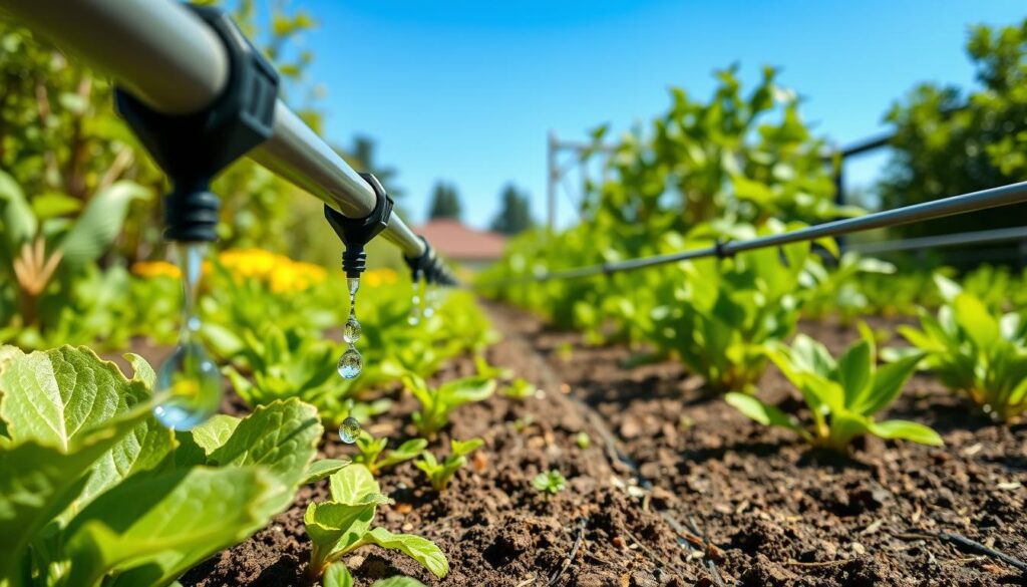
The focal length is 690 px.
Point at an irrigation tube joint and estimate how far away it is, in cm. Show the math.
Location: (360, 227)
Edge pixels: (343, 269), (379, 182)
Size in pixels = √((379 − 343)² + (269 − 182)²) = 94 px
Physical size ≈ 4.9 cm
Depth = focal length × physical size / size in pixels = 690 × 4.9 / 94 = 36.0 cm
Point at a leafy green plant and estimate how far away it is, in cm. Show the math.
Location: (839, 393)
Edge pixels: (728, 393), (940, 436)
Size in pixels = √((940 − 728)² + (436 − 393)²) = 216 px
Physical size ≈ 19.8 cm
Depth = focal length × physical size / size in pixels = 690 × 19.8 / 216 = 63.2 cm
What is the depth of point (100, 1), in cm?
20.0
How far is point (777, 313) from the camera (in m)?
0.842
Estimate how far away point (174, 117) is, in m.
0.236
